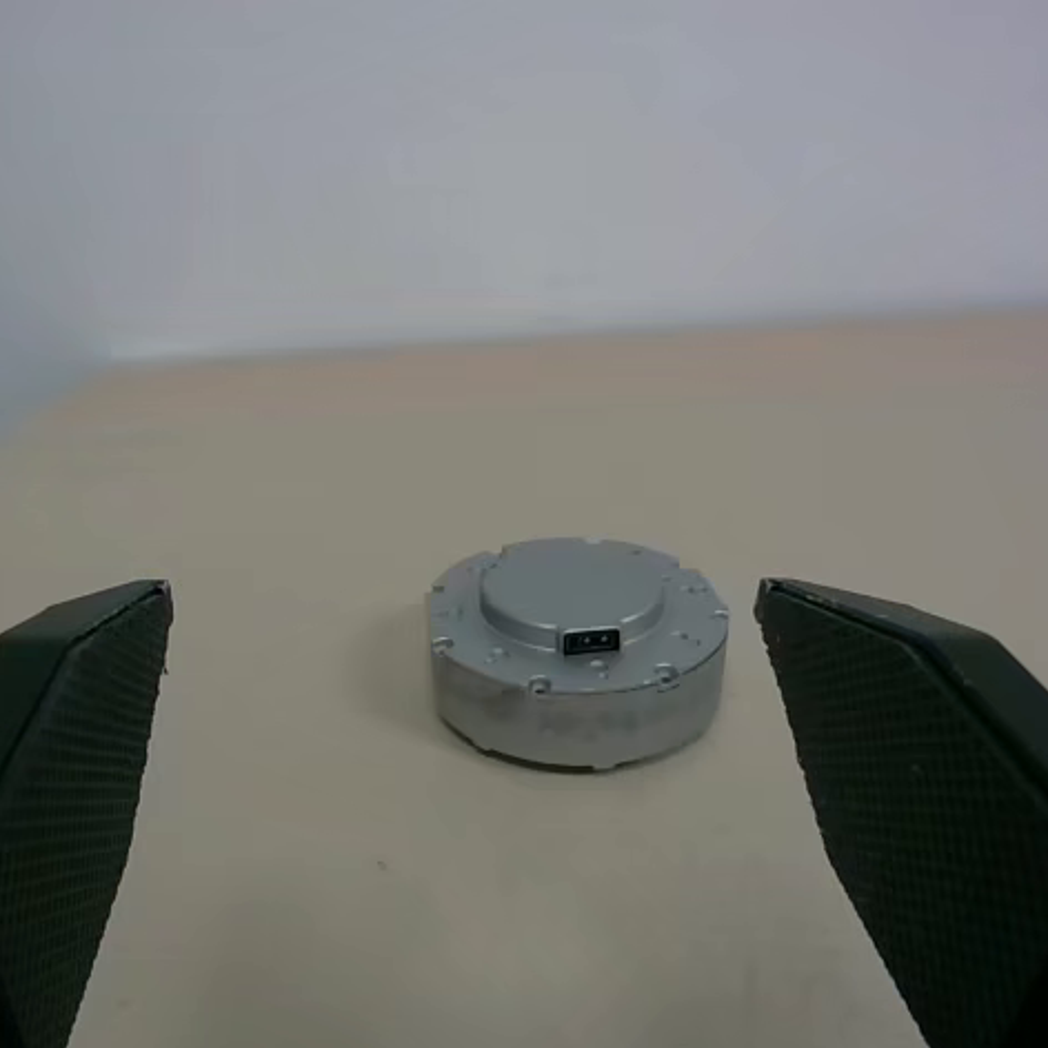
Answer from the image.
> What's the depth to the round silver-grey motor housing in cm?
22.9
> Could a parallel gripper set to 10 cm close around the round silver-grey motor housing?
Yes
